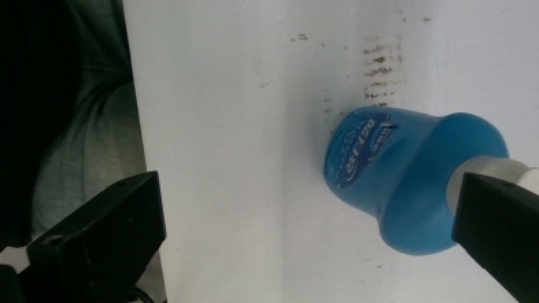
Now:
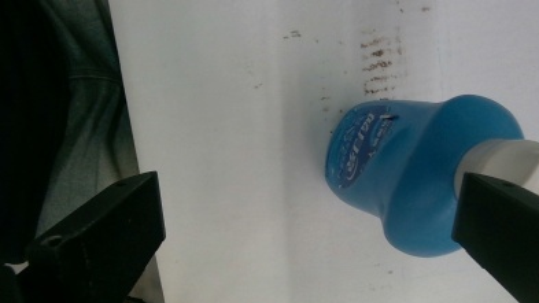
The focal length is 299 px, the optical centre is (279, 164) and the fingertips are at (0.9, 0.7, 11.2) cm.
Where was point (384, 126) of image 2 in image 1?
[384, 133]
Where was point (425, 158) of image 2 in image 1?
[421, 167]
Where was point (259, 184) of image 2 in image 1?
[259, 179]
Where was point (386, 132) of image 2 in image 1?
[385, 139]
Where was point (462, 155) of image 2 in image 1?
[455, 168]
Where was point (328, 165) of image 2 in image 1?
[327, 164]
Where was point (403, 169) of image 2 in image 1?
[400, 176]
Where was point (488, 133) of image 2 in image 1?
[479, 150]
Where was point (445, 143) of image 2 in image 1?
[440, 156]
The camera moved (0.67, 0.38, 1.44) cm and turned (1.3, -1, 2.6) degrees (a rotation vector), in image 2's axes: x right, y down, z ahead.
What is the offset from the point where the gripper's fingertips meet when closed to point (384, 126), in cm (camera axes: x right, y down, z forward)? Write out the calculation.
Same point in image 1: (384, 133)
Lens distortion: small
With the camera's turn undone = (384, 133) rotated by (-1.3, 1, -2.6) degrees = (388, 135)
Shift in y = 135 - 126 = 9 px, too small to triangulate
Depth by eye ≈ 19.1 cm
Right of the camera = (x - centre x) * depth / focal length = (384 - 279) * 19.1 / 299 = 6.7 cm
Down from the camera = (y - centre y) * depth / focal length = (126 - 164) * 19.1 / 299 = -2.4 cm
Offset = (right, down, depth) - fingertips = (6.7, -2.4, 19.1) - (0.9, 0.7, 11.2) = (5.8, -3.1, 7.9) cm
Between the fingers? no
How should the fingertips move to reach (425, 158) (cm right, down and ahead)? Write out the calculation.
Same point in image 1: (421, 167)
Lens distortion: small
With the camera's turn undone = (421, 167) rotated by (-1.3, 1, -2.6) degrees = (428, 167)
Shift in y = 167 - 158 = 9 px, too small to triangulate
Depth by eye ≈ 14.7 cm
Right of the camera = (x - centre x) * depth / focal length = (425 - 279) * 14.7 / 299 = 7.2 cm
Down from the camera = (y - centre y) * depth / focal length = (158 - 164) * 14.7 / 299 = -0.3 cm
Offset = (right, down, depth) - fingertips = (7.2, -0.3, 14.7) - (0.9, 0.7, 11.2) = (6.3, -1.0, 3.5) cm
Between the fingers? no
